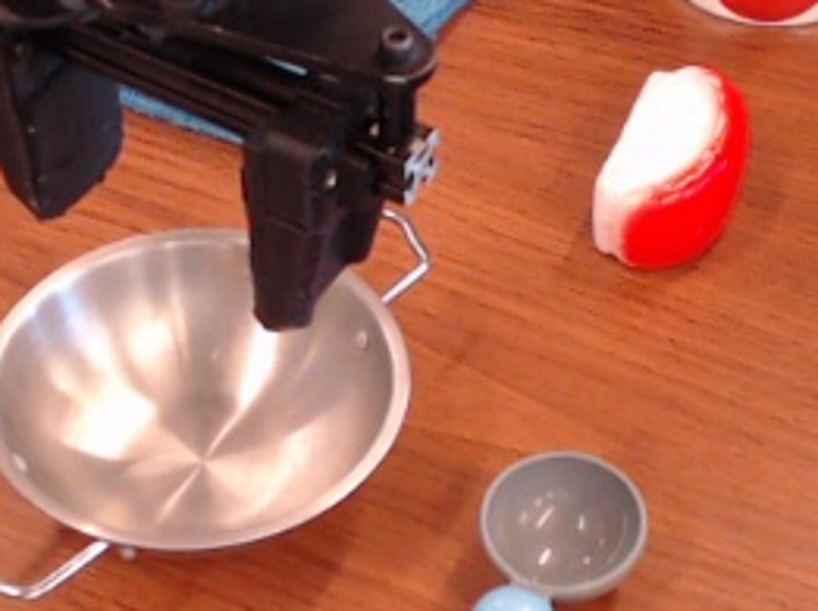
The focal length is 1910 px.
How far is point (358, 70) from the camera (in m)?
0.291
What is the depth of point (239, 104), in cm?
31.6
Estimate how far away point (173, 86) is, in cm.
32.3
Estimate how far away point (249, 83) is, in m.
0.315
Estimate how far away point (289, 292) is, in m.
0.329
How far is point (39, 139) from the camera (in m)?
0.348
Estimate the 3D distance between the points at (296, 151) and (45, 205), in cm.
7.6
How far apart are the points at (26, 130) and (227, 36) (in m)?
0.061
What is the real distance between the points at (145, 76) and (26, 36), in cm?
2.2
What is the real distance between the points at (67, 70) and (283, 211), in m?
0.062
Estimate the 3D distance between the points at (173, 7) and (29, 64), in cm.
4.8
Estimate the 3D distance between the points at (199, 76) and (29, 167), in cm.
4.8
